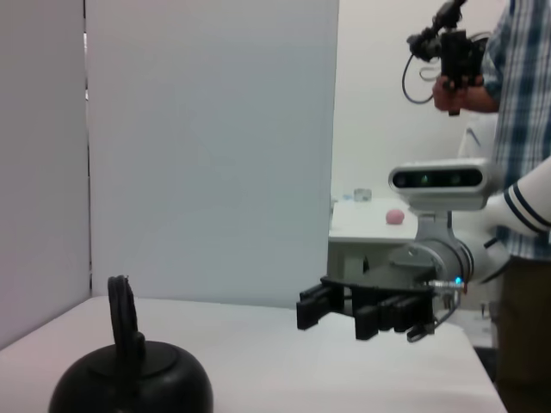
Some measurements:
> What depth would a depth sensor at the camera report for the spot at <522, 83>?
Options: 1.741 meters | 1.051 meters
1.051 meters
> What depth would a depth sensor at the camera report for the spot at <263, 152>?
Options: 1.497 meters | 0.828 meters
0.828 meters
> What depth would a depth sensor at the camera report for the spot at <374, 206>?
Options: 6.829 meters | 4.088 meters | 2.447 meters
2.447 meters
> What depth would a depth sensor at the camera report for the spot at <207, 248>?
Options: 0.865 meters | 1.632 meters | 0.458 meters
0.865 meters
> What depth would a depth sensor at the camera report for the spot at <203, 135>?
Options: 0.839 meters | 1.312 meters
0.839 meters
